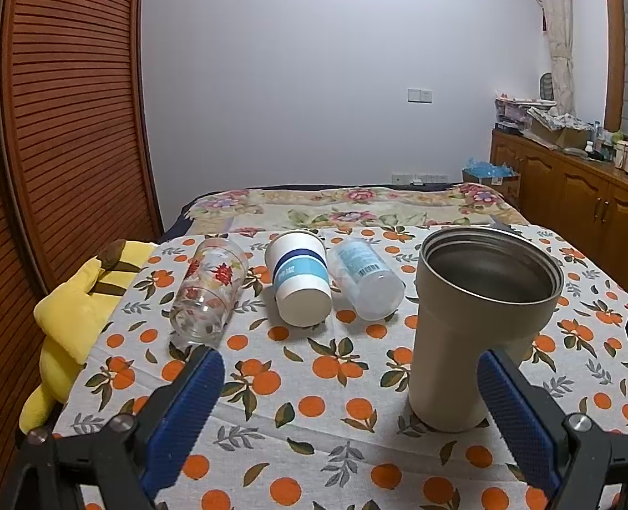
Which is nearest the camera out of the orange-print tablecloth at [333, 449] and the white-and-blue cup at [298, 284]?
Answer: the orange-print tablecloth
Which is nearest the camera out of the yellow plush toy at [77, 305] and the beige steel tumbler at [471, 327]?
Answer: the beige steel tumbler
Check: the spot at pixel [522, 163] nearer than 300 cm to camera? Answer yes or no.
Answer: yes
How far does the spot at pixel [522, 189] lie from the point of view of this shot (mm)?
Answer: 1853 mm
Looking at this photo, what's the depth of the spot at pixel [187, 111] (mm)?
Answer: 2069 mm
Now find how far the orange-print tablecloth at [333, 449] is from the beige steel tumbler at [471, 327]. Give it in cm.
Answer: 13.5 cm
